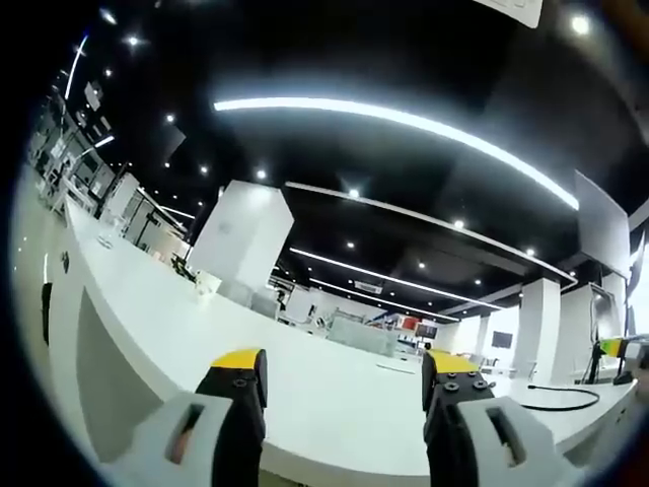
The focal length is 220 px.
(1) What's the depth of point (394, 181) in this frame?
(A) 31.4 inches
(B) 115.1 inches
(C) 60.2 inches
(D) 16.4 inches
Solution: B
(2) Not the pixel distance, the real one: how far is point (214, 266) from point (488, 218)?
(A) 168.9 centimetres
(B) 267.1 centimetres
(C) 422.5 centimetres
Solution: C
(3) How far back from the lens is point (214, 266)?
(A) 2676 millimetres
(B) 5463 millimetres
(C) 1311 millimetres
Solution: A
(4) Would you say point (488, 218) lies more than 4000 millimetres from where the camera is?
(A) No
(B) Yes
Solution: A
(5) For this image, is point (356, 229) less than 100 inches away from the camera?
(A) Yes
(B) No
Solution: B
